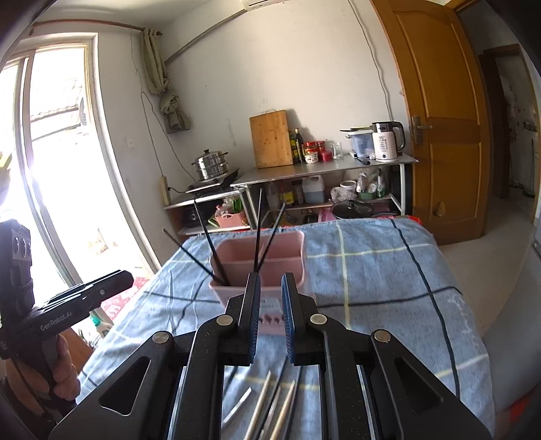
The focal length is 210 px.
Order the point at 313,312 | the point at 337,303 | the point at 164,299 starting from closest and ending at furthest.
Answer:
the point at 313,312
the point at 337,303
the point at 164,299

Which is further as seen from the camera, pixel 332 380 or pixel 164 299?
pixel 164 299

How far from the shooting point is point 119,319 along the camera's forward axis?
40.9cm

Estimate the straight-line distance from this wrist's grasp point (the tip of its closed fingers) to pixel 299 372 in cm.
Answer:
20.7

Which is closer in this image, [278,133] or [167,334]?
[167,334]

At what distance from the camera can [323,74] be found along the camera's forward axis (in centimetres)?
123.0

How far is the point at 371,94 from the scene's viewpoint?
119.8 centimetres

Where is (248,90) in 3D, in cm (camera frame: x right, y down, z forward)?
(-16.7, -110.5, 142.4)

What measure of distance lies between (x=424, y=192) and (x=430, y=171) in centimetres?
16.0

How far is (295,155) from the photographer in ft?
5.049

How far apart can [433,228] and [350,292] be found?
1.377 metres

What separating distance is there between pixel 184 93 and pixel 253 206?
128.1 cm

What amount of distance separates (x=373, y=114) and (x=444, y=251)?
118.5cm

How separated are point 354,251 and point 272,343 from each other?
0.923 feet

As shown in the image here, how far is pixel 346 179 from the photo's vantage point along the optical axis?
1.565 meters

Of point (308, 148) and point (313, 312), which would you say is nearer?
point (313, 312)

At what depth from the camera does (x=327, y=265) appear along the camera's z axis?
443 millimetres

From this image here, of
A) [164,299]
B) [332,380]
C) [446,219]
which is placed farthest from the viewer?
[446,219]

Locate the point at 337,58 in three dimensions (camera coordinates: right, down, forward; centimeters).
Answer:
(51.9, -127.8, 113.0)

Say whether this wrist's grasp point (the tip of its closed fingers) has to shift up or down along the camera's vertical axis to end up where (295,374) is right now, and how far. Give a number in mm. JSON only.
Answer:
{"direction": "down", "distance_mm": 172}

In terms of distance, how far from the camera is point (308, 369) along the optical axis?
24.1 cm

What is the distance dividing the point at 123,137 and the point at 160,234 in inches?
32.39

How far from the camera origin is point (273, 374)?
24.7 centimetres

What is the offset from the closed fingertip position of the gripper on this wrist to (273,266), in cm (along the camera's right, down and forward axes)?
(0.6, 2.2, 17.8)

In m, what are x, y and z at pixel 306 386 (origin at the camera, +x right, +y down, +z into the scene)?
(0.051, 0.215, 0.217)

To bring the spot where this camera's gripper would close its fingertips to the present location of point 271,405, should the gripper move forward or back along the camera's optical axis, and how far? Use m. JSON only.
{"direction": "forward", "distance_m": 0.071}

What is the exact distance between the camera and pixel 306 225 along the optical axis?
2.042 feet
